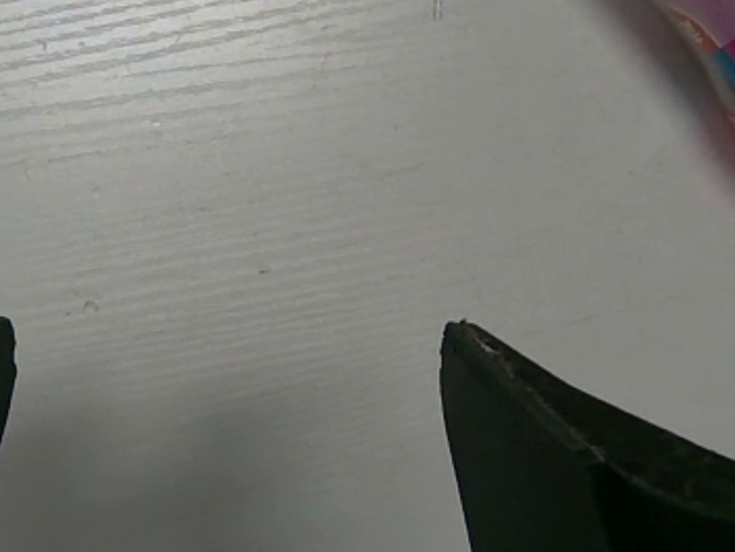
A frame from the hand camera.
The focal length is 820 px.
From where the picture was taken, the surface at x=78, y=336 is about 23.8 cm away.
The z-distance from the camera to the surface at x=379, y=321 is 26.6 cm.
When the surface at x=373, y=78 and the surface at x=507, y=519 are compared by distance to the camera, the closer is the surface at x=507, y=519.
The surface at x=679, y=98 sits 28.9 cm from the camera.
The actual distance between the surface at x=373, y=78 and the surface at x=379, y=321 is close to 7.7 cm.
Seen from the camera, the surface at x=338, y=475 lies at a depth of 26.6 cm.
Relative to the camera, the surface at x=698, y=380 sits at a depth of 30.2 cm.
